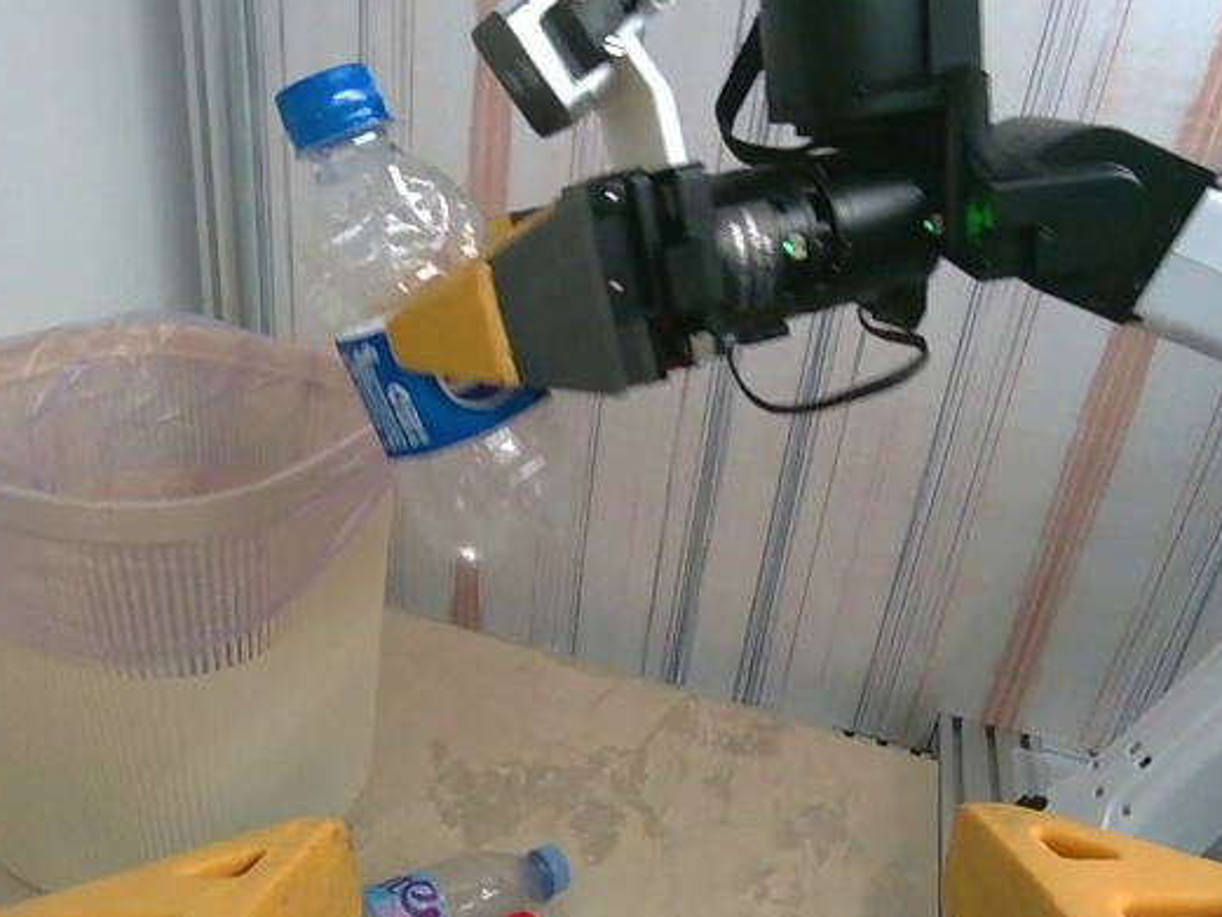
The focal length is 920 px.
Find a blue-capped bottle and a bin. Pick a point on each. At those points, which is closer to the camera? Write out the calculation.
Blue-capped bottle: pixel (474, 449), depth ≈ 28.8 cm
Bin: pixel (153, 714), depth ≈ 45.8 cm
Depths: 28.8 < 45.8
Closer to the camera: blue-capped bottle
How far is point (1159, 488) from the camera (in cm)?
71.4
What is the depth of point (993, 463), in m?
0.74
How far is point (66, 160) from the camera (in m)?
0.75
